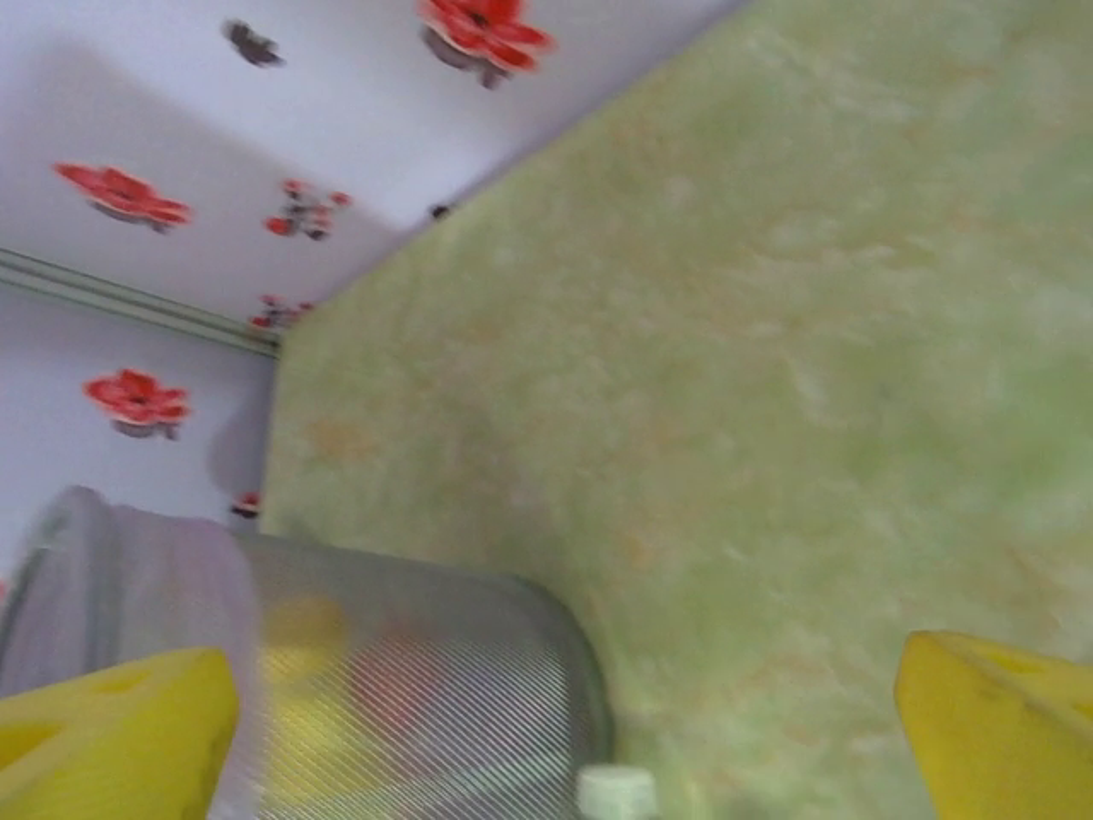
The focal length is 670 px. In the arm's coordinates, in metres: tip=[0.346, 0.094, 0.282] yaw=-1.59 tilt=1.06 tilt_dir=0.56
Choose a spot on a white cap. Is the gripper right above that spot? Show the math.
White cap: at (612, 793)
Spot straight below the gripper: (1025, 668)
Error right in the image ≈ -0.189 m
Error up in the image ≈ -0.056 m
Image right, in the arm's axes = (cos(yaw), sin(yaw)) = (cos(-1.59), sin(-1.59)) = (-0.019, -1.000)
Image up, in the arm's axes = (-sin(yaw), cos(yaw)) = (1.000, -0.019)
Move = error right × image right + error up × image up = -0.189 × (-0.019, -1.000) + (-0.056) × (1.000, -0.019) = (-0.052, 0.190) m
Goal = tip + move = (0.346, 0.094) + (-0.052, 0.190) = (0.294, 0.284) m
Distance to move = √((-0.052)² + 0.190²) = 0.197 m
Lined up (within 0.02 m)? 0.197 ≥ 0.02, so no
